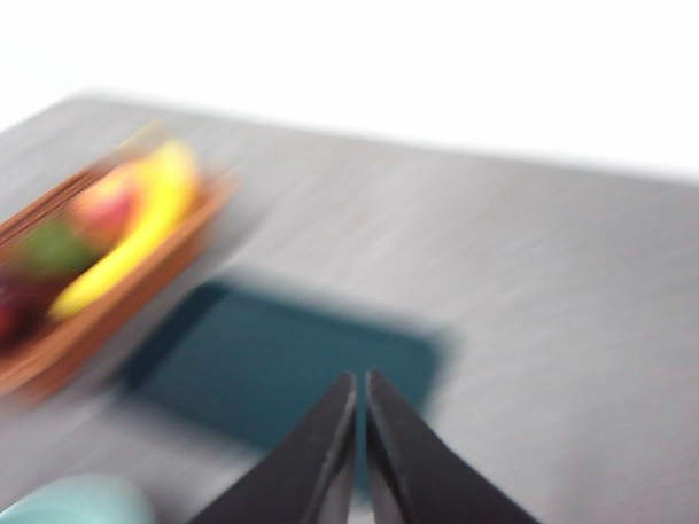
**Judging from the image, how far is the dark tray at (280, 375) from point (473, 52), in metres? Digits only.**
0.466

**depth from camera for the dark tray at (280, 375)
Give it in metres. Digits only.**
0.443

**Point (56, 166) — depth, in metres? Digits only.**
0.733

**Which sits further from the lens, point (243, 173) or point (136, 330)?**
point (243, 173)

